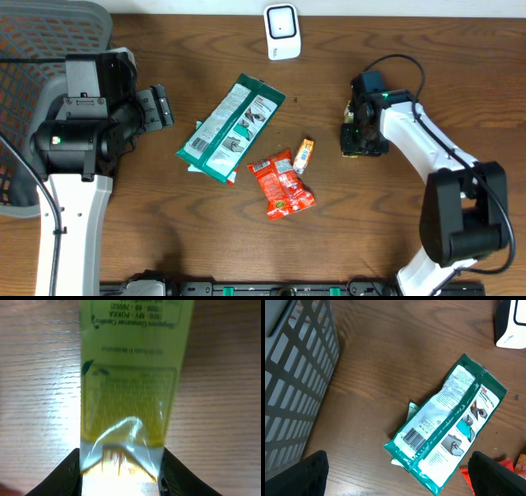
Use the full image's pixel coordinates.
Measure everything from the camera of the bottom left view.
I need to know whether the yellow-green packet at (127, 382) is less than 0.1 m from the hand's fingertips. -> yes
